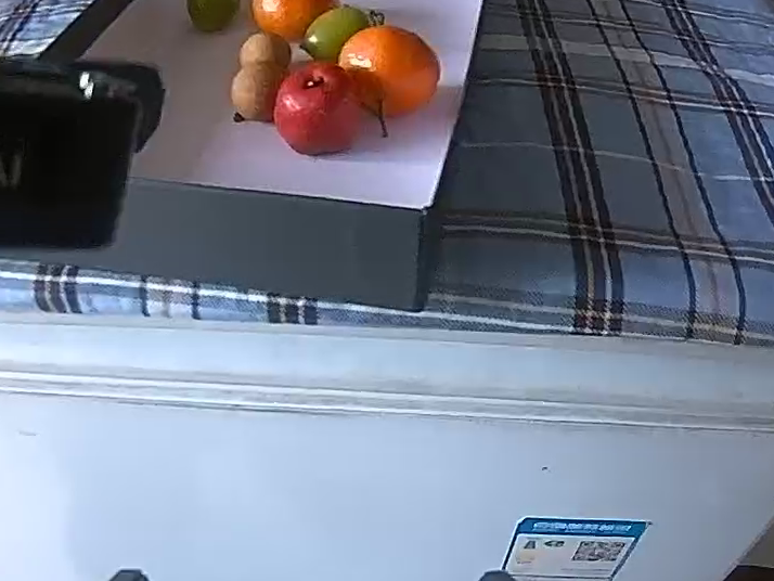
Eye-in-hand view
The green fruit at x=211, y=1 lands on which side, right or left, if the image is flipped side-to-side?
Right.

A caption banner slides in from one edge of the photo. From which edge, top or bottom, must it come to cover the green fruit at x=211, y=1 before the red apple?
Top.

Using clock directions with 12 straight ahead, is the plaid cloth at x=679, y=157 nearer 3 o'clock or 9 o'clock for someone in front of the camera facing it?
9 o'clock.

